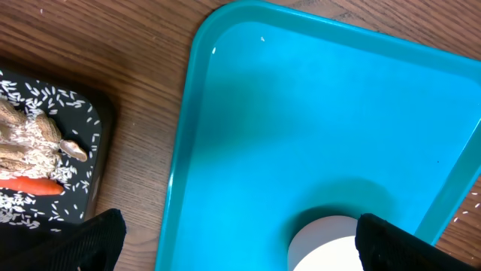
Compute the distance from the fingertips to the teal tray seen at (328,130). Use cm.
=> 17.1
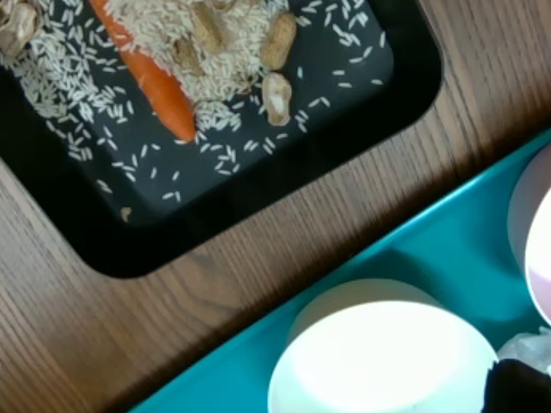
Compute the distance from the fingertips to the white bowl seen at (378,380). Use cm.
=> 24.1
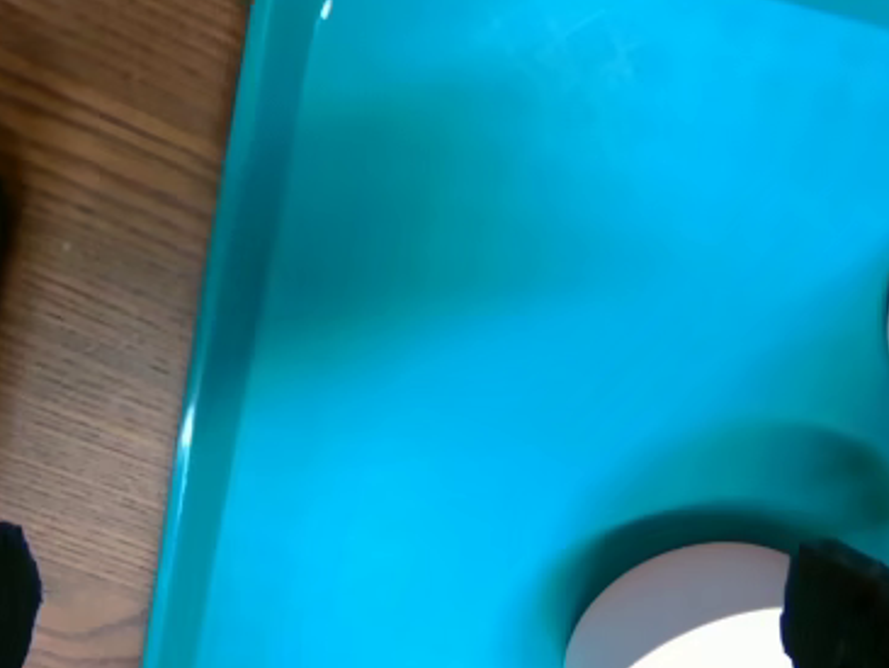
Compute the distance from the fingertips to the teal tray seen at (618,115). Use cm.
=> 16.1
